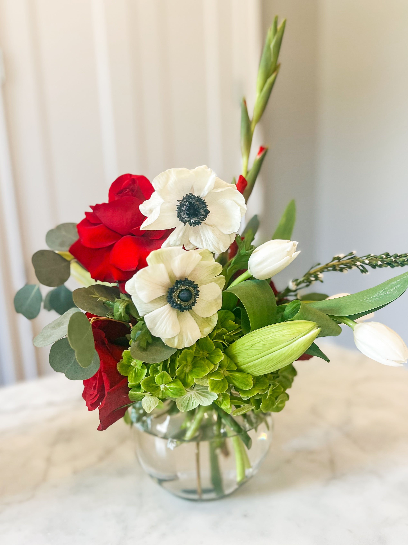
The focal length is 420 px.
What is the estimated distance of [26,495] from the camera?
580mm

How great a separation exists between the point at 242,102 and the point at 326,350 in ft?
2.33

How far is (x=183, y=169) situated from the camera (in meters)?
0.40

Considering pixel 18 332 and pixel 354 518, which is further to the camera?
pixel 18 332

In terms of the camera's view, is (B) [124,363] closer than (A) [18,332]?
Yes

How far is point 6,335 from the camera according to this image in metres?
1.42

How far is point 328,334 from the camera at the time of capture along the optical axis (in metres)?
0.41

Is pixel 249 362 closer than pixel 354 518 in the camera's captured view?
Yes

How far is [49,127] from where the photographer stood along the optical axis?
1.40m

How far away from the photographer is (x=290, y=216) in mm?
594

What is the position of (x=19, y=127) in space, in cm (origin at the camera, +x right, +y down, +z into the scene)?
(-60, -47, 135)

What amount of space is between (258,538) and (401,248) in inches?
59.7

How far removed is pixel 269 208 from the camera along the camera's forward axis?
1.97 m

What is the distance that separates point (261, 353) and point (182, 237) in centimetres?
14

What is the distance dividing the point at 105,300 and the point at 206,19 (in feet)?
5.48

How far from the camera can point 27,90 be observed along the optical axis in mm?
1341

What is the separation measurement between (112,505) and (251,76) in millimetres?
1732

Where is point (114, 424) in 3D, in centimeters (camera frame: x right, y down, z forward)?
(-16, 28, 76)

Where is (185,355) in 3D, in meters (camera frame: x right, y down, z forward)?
(-0.02, 0.08, 0.41)

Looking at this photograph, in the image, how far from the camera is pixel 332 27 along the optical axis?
70.9 inches

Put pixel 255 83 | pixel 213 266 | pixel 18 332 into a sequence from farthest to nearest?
pixel 255 83, pixel 18 332, pixel 213 266

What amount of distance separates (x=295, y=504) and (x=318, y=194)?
5.41 ft

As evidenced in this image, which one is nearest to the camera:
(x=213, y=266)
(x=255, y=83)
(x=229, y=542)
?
(x=213, y=266)
